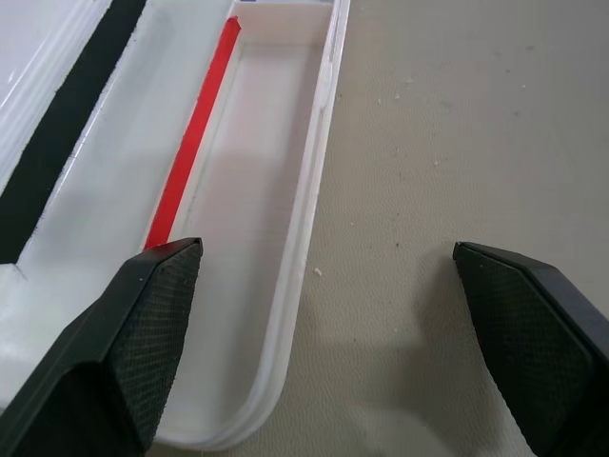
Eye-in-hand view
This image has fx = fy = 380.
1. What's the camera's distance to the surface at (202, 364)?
The camera is separated from the surface at (202, 364) by 0.090 metres.
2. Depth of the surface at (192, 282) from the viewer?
In this image, the depth of the surface at (192, 282) is roughly 0.097 metres.
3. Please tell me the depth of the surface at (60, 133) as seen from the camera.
From the viewpoint of this photo, the surface at (60, 133) is 0.111 metres away.
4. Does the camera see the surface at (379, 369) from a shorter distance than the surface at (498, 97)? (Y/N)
Y
